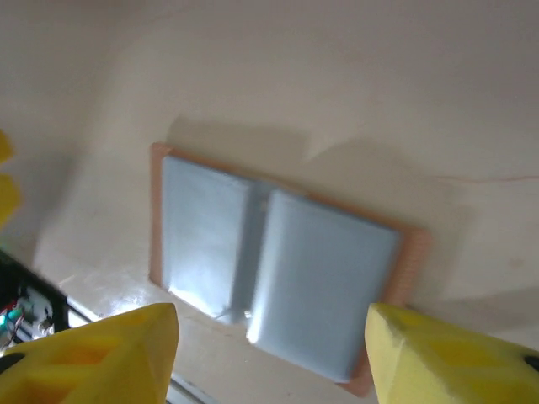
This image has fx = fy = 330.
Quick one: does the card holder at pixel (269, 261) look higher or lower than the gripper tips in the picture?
In the picture, the card holder at pixel (269, 261) appears higher than the gripper tips.
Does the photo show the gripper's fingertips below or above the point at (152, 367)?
In the photo, the gripper's fingertips are above the point at (152, 367).
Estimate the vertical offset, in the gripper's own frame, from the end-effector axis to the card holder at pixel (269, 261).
The up/down move of the end effector in its own frame that lines it up with the card holder at pixel (269, 261) is 3.4 cm down.
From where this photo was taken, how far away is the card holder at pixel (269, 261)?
The camera is 17.5 cm from the card holder at pixel (269, 261).
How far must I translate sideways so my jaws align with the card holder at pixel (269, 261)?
0.1 cm to the left to line up with the card holder at pixel (269, 261).
